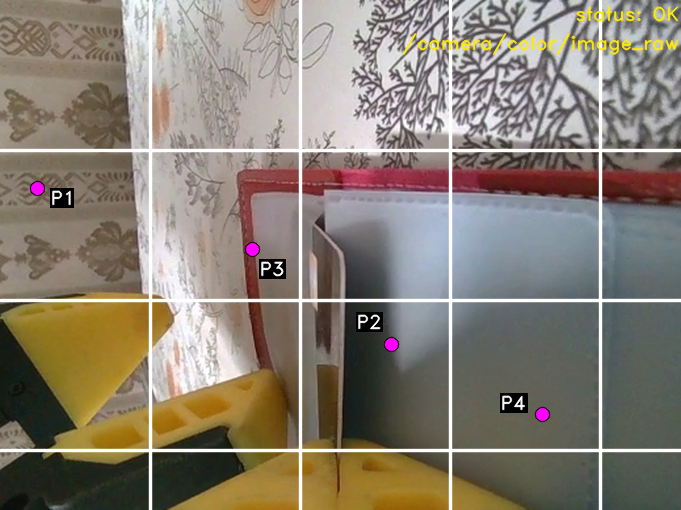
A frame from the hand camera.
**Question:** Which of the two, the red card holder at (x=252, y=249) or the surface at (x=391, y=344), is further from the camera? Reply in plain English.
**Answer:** That would be the red card holder at (x=252, y=249).

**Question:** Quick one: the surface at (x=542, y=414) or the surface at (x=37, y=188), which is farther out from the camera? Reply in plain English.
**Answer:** The surface at (x=37, y=188) is more distant.

